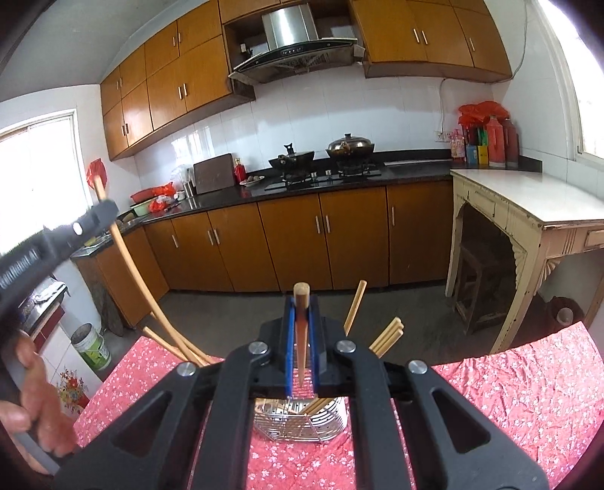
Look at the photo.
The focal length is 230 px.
Input: How much distance separates the camera from point column 446, row 128, in cm?
Output: 136
Input: what depth is point column 334, row 49 at
(Unit: cm)
Output: 101
Input: Let me check the distance from point column 446, row 128 to point column 378, row 137. (Unit: cm)
Output: 58
Input: How much distance separates the camera from point column 129, row 128, in cm?
Output: 149
Input: Along the viewing direction, how far away is point column 378, row 137, in cm?
Output: 154
Input: Looking at this photo, what's the depth of point column 427, row 373, in cm?
Output: 6
Input: How far off is point column 250, row 110 from whoever took this picture, in cm?
Output: 163
Input: What distance is point column 258, row 186 from the camera at, in cm?
Output: 160
